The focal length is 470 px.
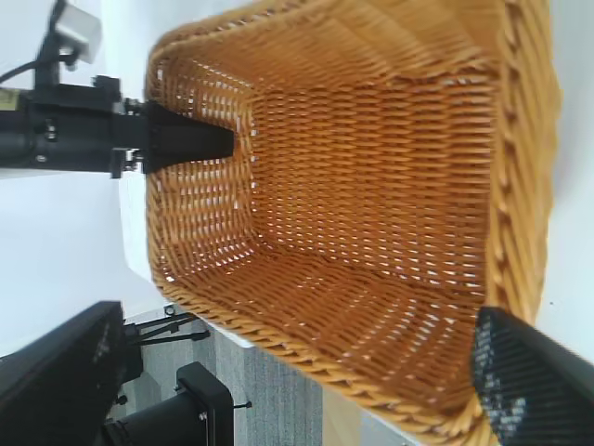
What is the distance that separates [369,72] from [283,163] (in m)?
0.12

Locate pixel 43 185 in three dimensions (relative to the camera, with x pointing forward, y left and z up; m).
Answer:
(0.764, 0.409, 0.044)

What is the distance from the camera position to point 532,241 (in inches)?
7.19

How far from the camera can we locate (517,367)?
101 mm

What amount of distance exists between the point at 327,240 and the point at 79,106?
0.20 metres

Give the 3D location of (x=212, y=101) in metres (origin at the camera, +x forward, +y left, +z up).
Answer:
(0.392, 0.072, 0.091)

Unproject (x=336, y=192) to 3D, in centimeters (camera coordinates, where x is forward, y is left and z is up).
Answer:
(36.7, -2.8, 1.5)

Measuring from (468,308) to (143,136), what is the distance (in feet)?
0.79

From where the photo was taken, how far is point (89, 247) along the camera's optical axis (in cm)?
81.9

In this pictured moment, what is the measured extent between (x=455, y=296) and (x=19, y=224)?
70.6 centimetres

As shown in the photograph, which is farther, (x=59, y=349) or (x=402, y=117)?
(x=402, y=117)

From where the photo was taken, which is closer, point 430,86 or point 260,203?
point 430,86

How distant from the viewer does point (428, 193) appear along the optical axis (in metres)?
0.31

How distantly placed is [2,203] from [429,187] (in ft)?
2.25

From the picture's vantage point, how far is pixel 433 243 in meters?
0.31

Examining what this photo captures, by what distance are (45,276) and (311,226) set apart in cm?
59.2

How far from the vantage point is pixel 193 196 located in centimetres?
39.4

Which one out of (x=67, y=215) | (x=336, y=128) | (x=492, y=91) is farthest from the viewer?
(x=67, y=215)

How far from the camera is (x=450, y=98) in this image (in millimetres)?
289

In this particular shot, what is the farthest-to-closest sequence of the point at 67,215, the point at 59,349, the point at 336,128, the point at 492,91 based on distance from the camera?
1. the point at 67,215
2. the point at 336,128
3. the point at 492,91
4. the point at 59,349

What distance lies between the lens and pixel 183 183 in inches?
15.20

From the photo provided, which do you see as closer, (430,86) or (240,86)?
(430,86)

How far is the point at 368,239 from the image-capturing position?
0.35 m
